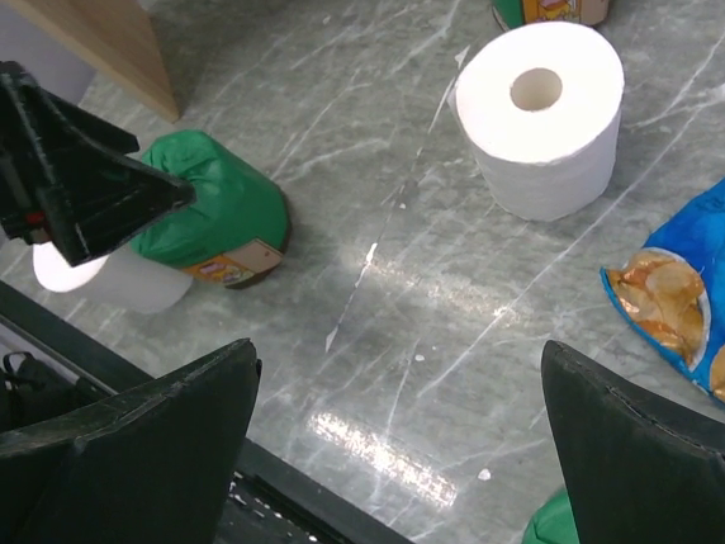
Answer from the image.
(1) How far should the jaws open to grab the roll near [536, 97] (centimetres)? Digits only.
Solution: 10.5
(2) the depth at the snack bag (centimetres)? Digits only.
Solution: 33.6
